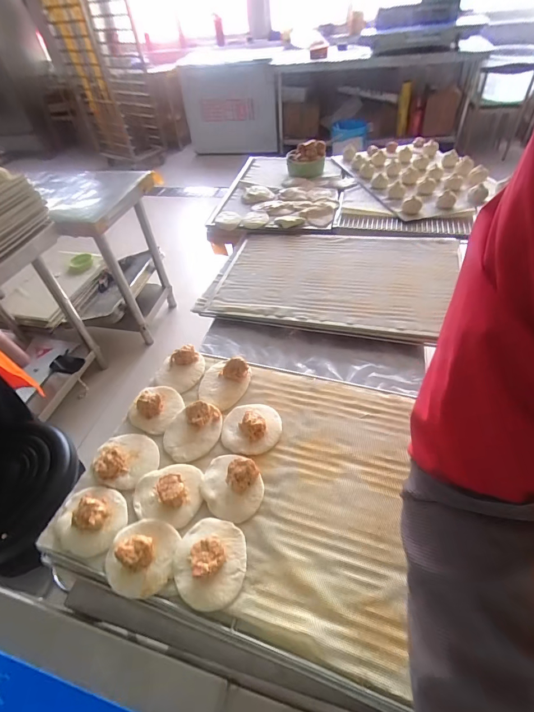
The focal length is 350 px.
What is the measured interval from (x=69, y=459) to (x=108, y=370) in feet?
3.702

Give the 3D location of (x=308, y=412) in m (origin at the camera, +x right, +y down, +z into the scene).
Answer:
(0.071, 0.097, 0.598)

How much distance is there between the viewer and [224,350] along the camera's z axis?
78.3 centimetres

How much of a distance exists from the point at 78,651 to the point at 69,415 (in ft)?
5.075

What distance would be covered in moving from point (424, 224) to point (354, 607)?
0.976 meters

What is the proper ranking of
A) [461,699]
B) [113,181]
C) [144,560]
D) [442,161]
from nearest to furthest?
1. [461,699]
2. [144,560]
3. [442,161]
4. [113,181]

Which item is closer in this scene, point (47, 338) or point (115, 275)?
point (115, 275)

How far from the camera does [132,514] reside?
0.504m

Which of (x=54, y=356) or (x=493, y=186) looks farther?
(x=54, y=356)

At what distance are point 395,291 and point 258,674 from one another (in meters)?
0.751

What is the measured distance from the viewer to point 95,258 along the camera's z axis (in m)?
2.101

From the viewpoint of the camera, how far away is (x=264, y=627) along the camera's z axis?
40.1 cm

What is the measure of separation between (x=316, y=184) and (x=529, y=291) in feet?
4.032

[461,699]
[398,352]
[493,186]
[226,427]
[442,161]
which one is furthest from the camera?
[442,161]

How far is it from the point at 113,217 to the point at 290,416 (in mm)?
1378

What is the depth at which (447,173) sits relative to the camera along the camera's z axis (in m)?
1.225

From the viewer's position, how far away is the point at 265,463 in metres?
0.535

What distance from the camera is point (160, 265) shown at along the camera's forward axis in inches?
80.79

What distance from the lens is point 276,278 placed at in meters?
0.928

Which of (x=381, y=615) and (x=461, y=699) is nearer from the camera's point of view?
(x=461, y=699)

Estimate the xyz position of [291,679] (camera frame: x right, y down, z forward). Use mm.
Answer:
(29, 383, 411)

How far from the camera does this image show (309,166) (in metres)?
1.288

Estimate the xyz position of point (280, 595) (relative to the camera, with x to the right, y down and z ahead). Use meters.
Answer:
(0.017, 0.289, 0.419)
